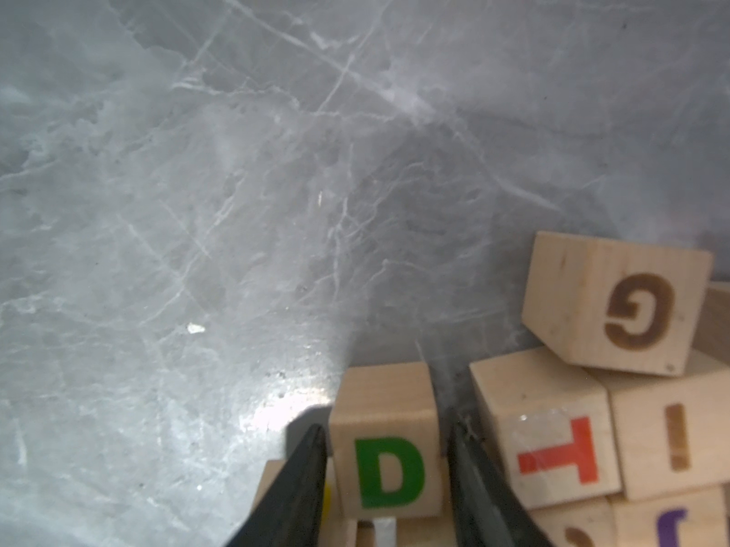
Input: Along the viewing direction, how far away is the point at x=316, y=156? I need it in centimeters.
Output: around 9.9 cm
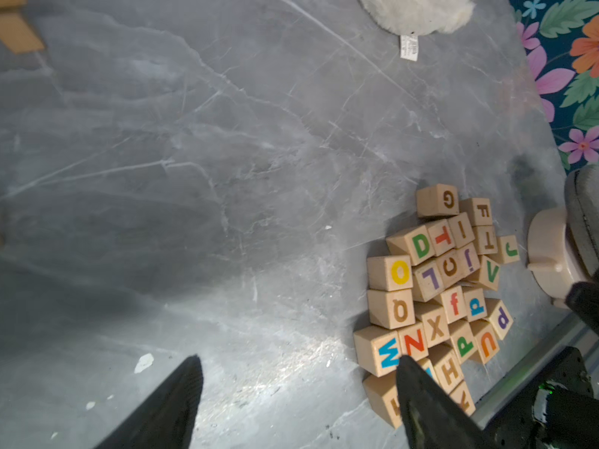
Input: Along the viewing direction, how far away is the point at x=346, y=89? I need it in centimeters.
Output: around 27.3 cm
